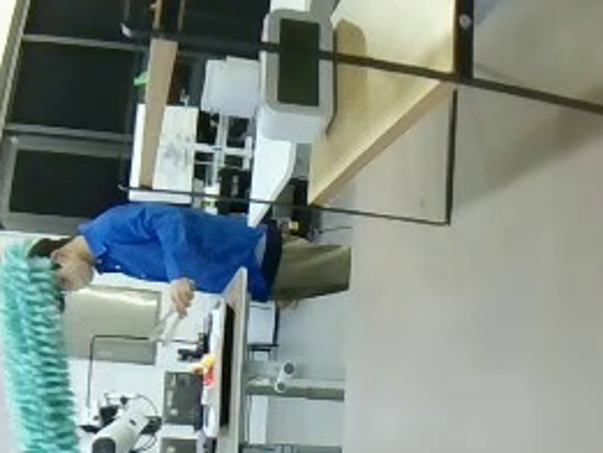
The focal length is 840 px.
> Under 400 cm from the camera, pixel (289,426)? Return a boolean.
true
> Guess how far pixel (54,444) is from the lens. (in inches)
about 35.8 in
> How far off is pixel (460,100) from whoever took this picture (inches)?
about 36.1 in
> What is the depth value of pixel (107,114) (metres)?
about 5.372 m
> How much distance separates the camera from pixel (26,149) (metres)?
about 5.348 m
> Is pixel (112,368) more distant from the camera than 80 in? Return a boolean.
true
